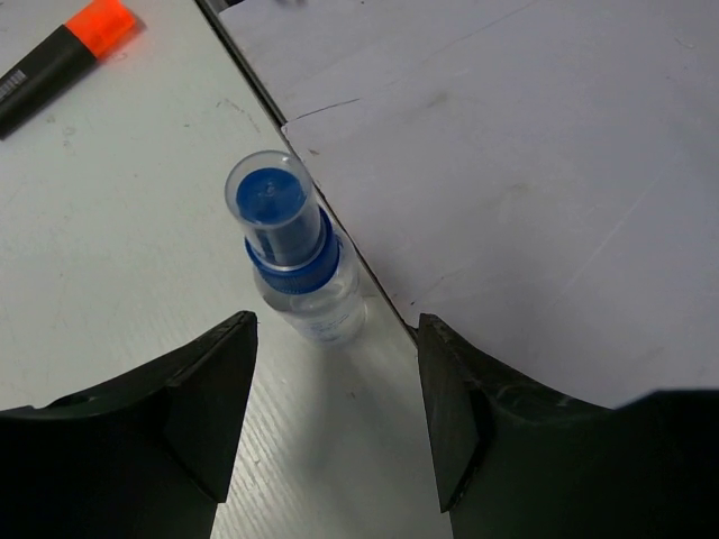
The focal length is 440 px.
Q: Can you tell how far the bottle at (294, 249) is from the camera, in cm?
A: 9.8
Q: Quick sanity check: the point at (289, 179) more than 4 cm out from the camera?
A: yes
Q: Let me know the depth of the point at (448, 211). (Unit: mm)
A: 220
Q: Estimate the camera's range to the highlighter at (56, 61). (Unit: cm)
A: 24.5
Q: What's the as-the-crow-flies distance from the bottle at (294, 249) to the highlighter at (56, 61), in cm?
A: 24.1
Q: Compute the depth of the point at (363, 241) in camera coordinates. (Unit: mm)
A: 217
